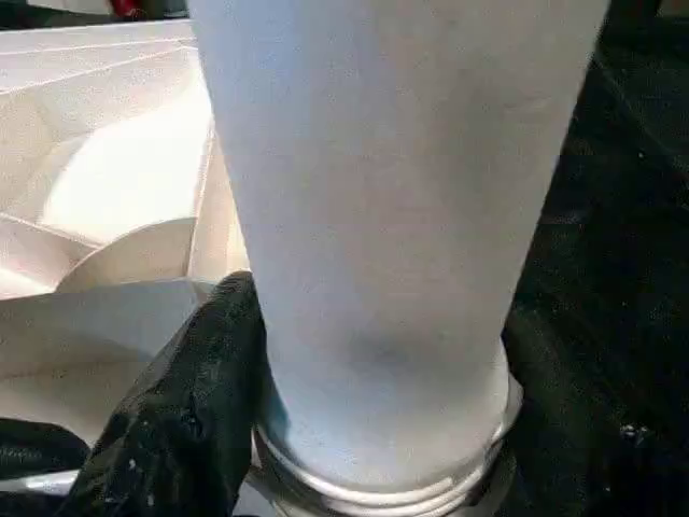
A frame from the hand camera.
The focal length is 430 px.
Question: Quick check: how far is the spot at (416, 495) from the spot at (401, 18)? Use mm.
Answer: Roughly 78 mm in a straight line.

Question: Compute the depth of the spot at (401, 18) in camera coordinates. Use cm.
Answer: 3.8 cm or so.

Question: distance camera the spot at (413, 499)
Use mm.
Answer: Close to 79 mm.

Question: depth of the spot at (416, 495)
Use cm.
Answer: It's roughly 7.9 cm from the lens.

